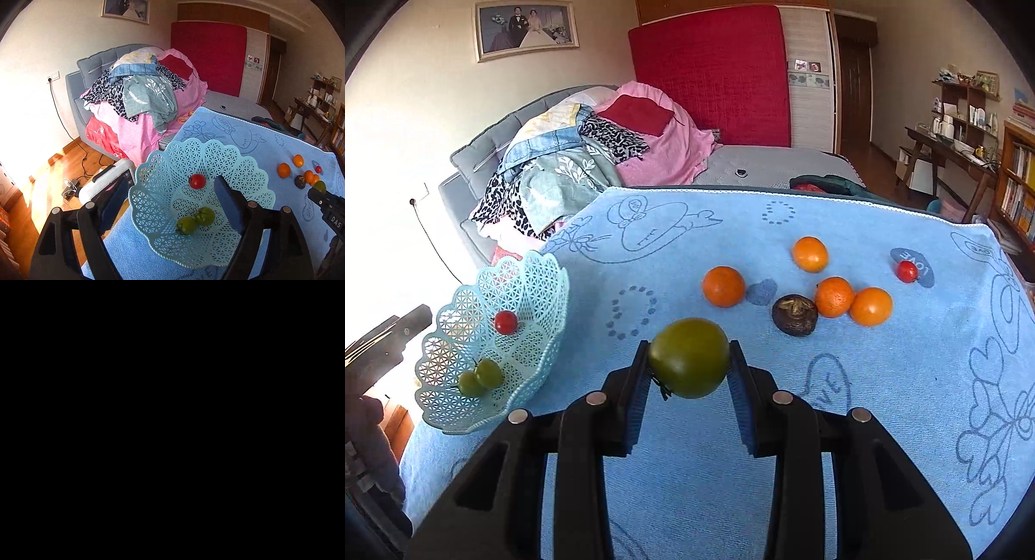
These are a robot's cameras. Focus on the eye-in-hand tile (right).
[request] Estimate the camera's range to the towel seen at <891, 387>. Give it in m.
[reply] about 0.157 m
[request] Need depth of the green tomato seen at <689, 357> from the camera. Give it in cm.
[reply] about 9.6 cm
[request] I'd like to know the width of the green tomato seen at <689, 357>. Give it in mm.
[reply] about 32 mm
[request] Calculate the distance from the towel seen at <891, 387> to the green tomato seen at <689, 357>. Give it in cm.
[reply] about 18.7 cm
